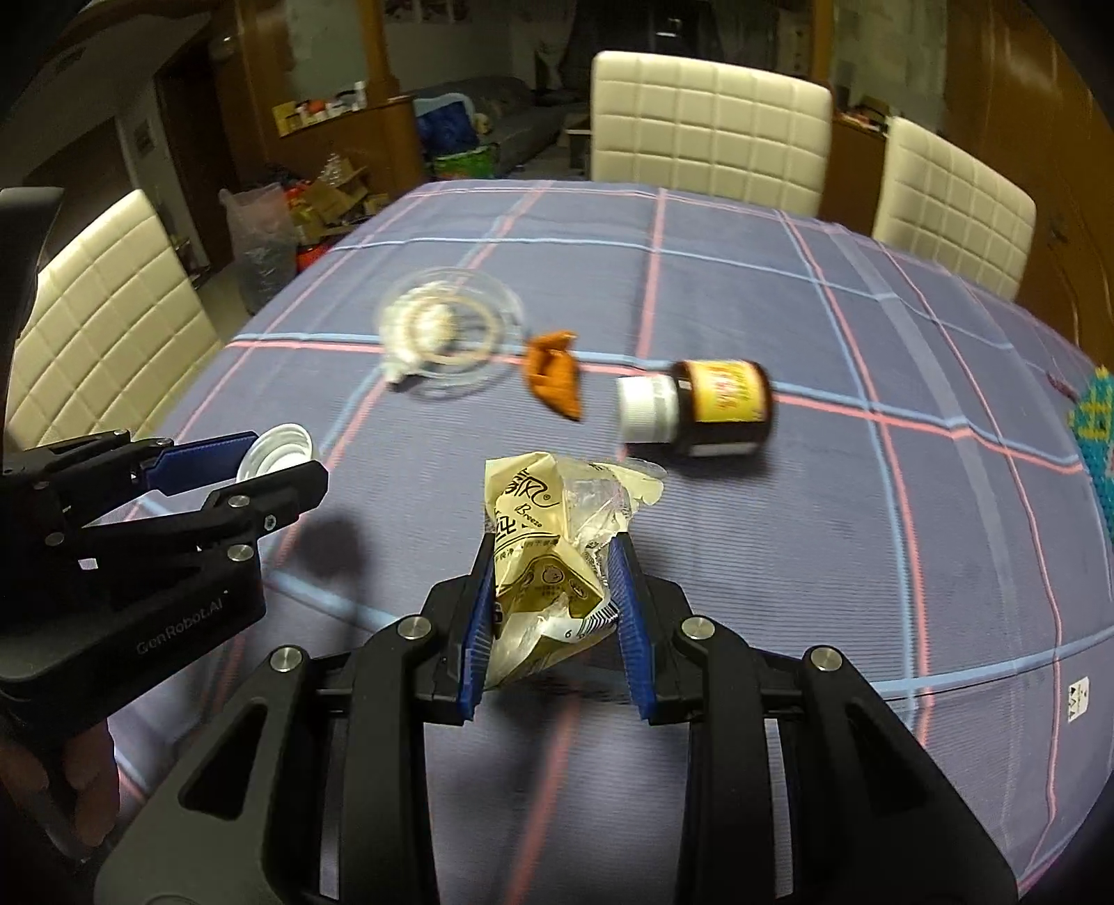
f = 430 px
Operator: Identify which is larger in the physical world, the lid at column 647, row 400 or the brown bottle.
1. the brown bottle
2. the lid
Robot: 1
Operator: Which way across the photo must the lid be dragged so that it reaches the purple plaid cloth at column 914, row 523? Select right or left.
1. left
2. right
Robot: 2
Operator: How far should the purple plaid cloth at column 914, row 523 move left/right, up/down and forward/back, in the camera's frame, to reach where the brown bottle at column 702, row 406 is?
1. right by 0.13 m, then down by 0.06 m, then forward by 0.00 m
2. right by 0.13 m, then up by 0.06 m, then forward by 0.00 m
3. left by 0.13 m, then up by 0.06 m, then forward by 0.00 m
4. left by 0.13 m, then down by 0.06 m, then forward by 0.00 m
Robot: 3
